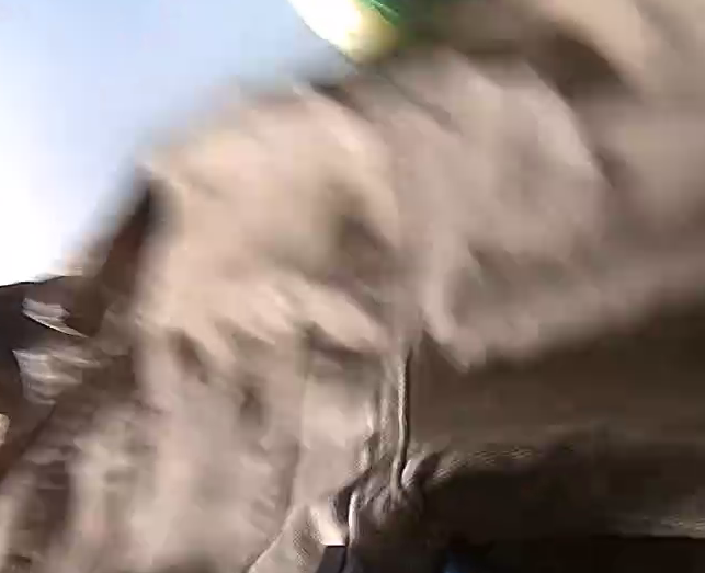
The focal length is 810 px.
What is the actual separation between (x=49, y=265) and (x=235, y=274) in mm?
328

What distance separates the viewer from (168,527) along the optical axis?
276mm

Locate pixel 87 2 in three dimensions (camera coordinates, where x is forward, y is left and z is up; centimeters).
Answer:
(47.9, 17.0, 18.5)

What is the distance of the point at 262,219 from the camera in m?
0.322

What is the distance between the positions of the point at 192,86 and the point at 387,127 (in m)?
0.272

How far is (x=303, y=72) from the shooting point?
1.636ft

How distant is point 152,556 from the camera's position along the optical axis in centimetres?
27.3

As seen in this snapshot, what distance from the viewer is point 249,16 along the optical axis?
48.2 centimetres

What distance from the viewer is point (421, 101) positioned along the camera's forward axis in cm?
26.8

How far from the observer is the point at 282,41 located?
1.605 ft

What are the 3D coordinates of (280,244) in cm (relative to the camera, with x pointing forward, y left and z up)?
(30.7, 2.7, 1.6)

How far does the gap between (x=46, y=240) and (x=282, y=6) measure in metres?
0.254

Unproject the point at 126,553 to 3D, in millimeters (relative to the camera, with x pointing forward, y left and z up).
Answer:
(285, 86, -99)

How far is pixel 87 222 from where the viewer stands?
0.571 meters

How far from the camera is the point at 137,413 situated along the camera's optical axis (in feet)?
1.102
